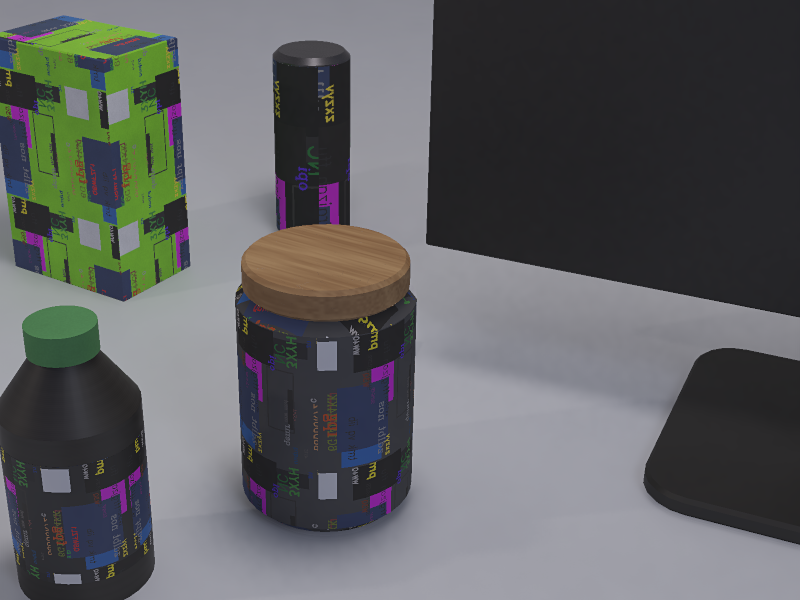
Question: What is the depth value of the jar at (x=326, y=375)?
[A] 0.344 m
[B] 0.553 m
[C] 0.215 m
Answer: [B] 0.553 m

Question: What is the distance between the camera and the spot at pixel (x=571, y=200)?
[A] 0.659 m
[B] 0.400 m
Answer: [A] 0.659 m

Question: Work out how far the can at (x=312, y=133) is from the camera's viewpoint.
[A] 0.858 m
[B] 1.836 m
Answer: [A] 0.858 m

